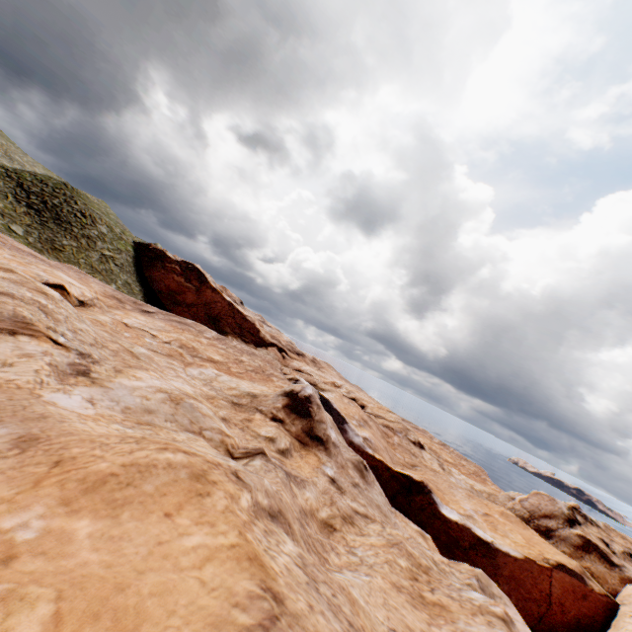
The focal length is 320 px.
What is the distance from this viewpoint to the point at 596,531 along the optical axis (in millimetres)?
40000

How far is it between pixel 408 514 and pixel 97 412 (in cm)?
2477

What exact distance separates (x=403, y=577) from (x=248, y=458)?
712cm

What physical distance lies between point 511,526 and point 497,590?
15.1 metres

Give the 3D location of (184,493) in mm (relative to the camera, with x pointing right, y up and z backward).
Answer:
(-2984, -4012, -7152)

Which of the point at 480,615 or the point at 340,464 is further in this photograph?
the point at 340,464

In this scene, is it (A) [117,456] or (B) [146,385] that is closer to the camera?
(A) [117,456]

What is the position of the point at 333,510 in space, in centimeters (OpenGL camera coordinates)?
(78, -876, -1427)

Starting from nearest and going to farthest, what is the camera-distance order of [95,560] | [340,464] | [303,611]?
[95,560], [303,611], [340,464]

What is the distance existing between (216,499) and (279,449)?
9792mm

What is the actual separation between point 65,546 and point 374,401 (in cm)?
6060

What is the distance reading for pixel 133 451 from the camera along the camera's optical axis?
771 cm

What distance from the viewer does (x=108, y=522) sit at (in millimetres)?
5738

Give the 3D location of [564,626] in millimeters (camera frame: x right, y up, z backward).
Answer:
(17659, -22083, -22469)

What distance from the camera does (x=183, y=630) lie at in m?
4.34

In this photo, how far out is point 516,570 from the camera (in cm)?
2212

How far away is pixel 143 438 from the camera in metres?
8.62

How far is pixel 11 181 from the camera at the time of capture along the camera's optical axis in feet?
122

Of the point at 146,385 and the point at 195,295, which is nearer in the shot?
the point at 146,385

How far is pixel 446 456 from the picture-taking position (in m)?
55.2

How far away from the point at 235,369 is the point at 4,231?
26098mm

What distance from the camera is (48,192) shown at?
1567 inches

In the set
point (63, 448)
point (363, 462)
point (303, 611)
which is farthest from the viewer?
point (363, 462)
